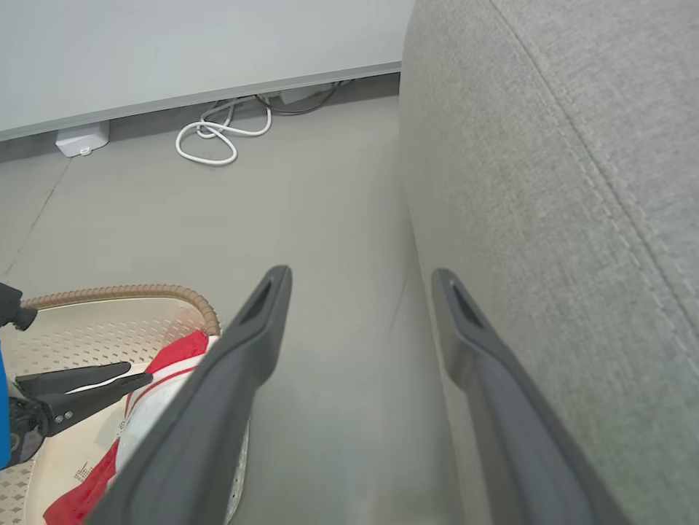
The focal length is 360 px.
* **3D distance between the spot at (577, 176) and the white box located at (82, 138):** 0.88 m
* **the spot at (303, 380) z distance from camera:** 0.43 m
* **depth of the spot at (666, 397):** 0.09 m
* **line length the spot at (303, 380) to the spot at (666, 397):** 0.38 m
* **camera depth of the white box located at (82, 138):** 0.71 m
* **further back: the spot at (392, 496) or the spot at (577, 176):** the spot at (392, 496)
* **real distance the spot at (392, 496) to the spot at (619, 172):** 0.36 m
